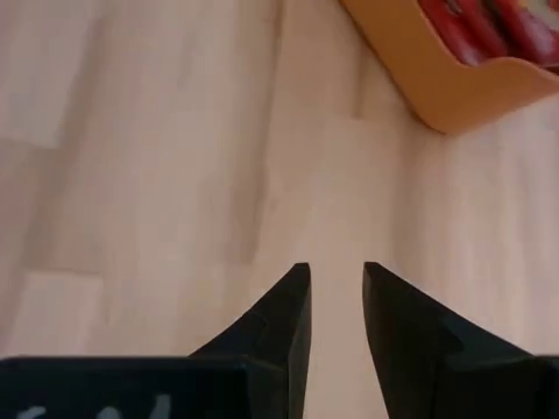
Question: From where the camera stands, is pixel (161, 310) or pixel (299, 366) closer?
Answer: Should be pixel (299, 366).

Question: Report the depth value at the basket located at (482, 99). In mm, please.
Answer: Roughly 281 millimeters.

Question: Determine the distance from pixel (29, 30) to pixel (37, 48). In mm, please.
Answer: Around 14 millimeters, point to point.

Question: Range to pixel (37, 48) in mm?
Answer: 263 millimeters or so.

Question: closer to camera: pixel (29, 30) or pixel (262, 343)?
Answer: Pixel (262, 343) is closer to the camera.

